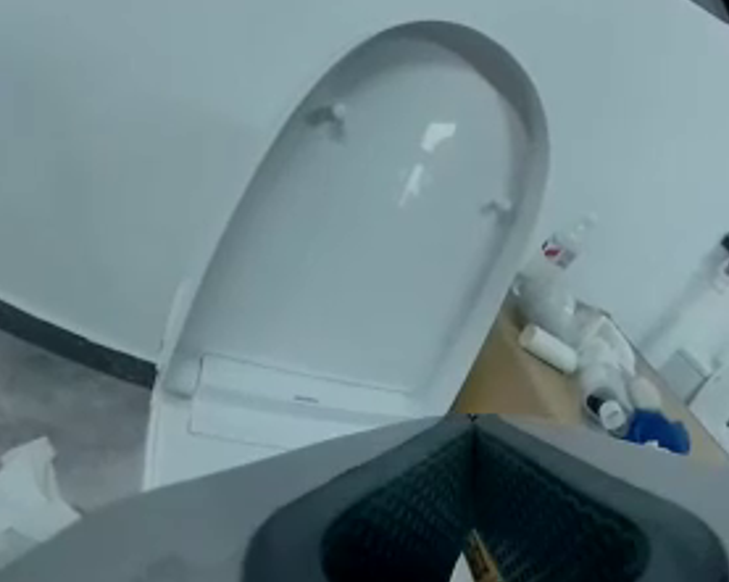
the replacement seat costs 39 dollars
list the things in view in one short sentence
there's a toilet with its lid up, a cardboard box with plastic bottles and a blue item on it, some white paper or cloth on the floor, and a dark gripper.
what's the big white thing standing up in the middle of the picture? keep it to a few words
a raised toilet lid
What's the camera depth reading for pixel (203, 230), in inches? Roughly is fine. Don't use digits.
twenty-nine inches
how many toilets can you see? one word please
one
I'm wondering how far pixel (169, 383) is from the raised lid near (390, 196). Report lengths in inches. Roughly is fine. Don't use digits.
fourteen inches
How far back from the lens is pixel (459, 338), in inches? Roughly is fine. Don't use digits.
twenty-two inches
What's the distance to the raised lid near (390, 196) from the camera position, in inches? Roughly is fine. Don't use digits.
eighteen inches
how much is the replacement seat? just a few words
39 dollars
